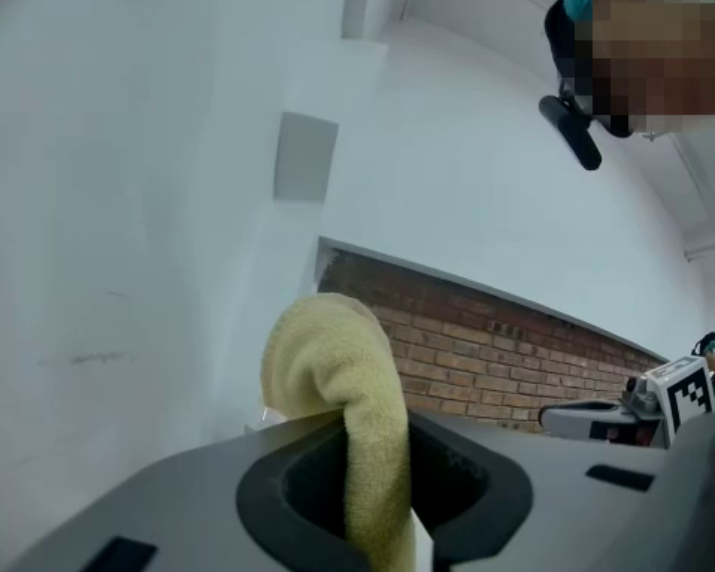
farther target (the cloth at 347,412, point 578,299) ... Point 578,299
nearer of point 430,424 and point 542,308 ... Point 430,424
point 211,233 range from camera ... 38.7 cm
